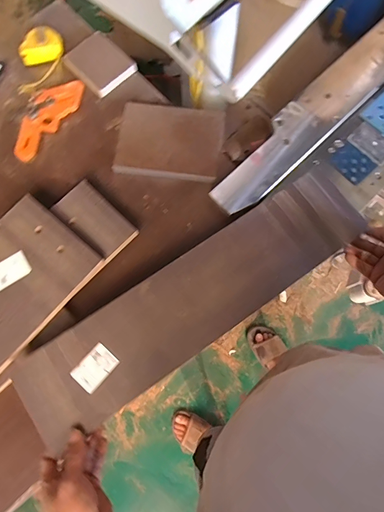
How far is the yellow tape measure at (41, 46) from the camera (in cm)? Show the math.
Edges: (18, 48), (64, 47)
Actual size ≈ 9.4 cm
Size in the image = √((64 − 18)² + (48 − 47)²) = 46 px
Focal length ≈ 360 px
Distance from the camera = focal length × actual size / size in the image = 360 × 9.4 / 46 = 73.6 cm
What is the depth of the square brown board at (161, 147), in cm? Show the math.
Edges: (117, 137), (221, 148)
Actual size ≈ 19.4 cm
Size in the image = √((221 − 117)² + (148 − 137)²) = 105 px
Distance from the camera = focal length × actual size / size in the image = 360 × 19.4 / 105 = 66.5 cm
